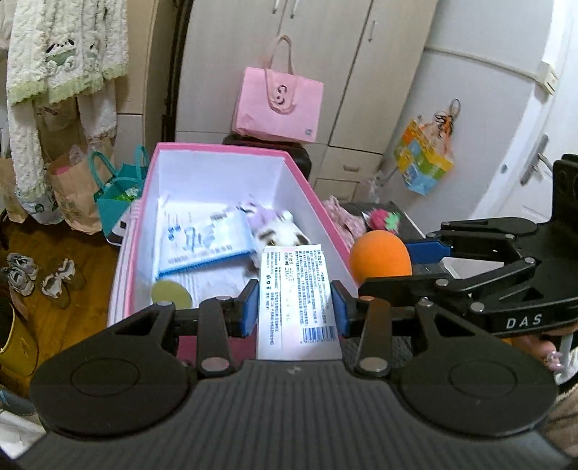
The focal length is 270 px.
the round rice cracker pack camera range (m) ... Not visible.
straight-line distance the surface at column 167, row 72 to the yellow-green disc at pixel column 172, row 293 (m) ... 1.228
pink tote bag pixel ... column 278, row 105
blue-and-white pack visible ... Yes.
